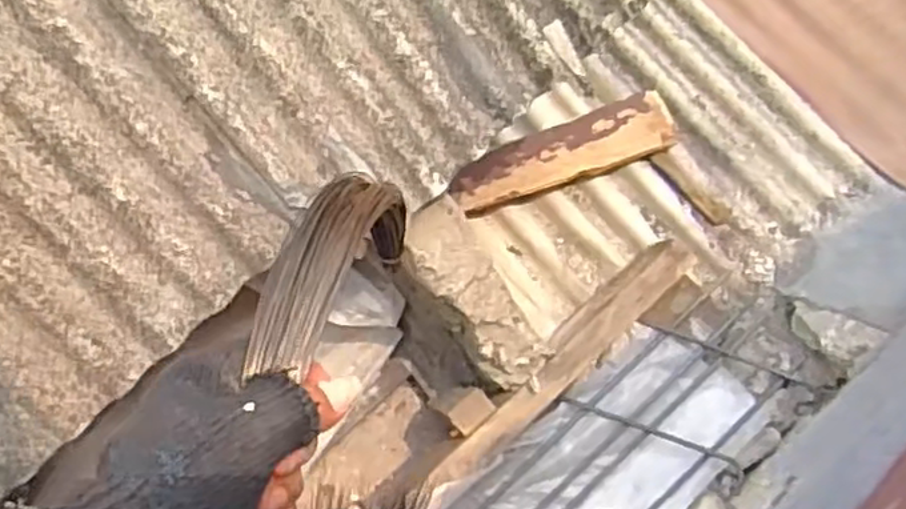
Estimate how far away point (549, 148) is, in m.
1.483
